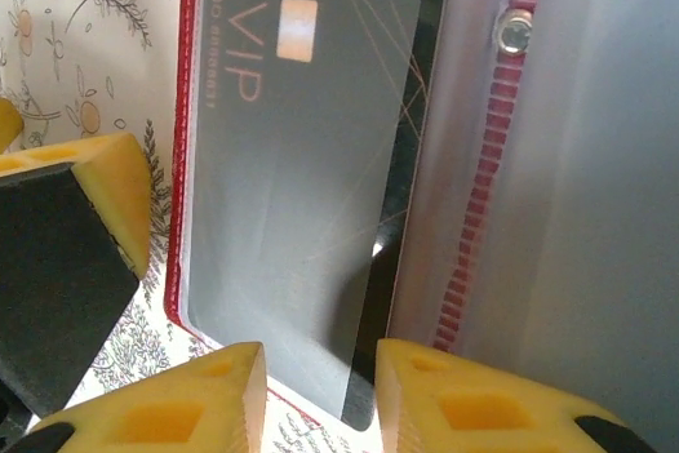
[request] Should a gripper that must stay clear of the black VIP card near (300,159) avoid moving right from the red wallet near (185,120), as seen by the camera?
[reply] yes
[request] Once the picture is given a quarter turn to the right, is the red wallet near (185,120) positioned higher or lower than the black VIP card near (300,159)?
[reply] higher
